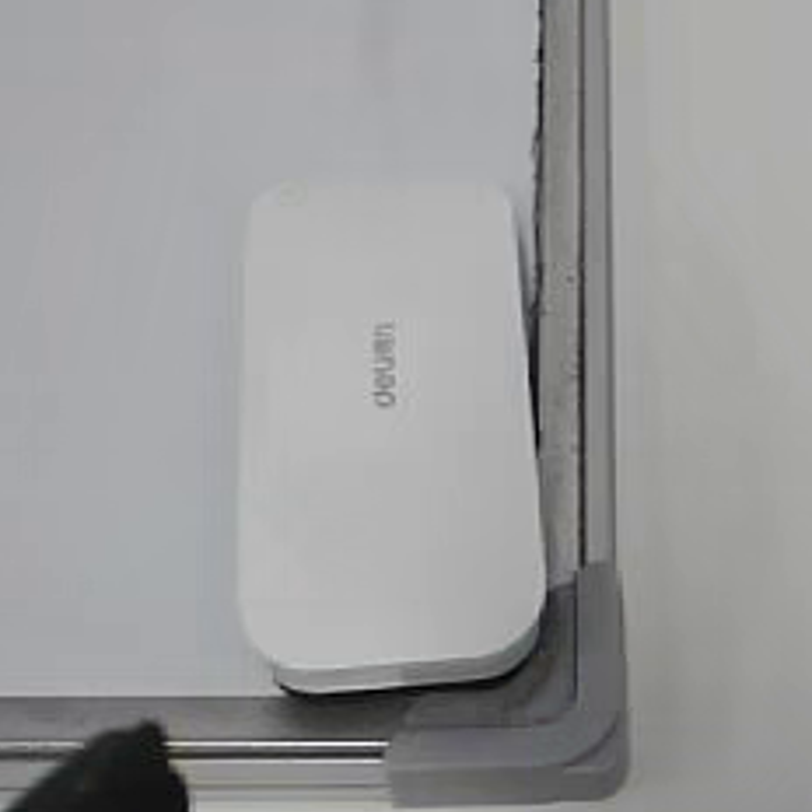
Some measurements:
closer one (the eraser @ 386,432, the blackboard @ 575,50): The eraser
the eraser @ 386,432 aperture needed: 6.3 cm
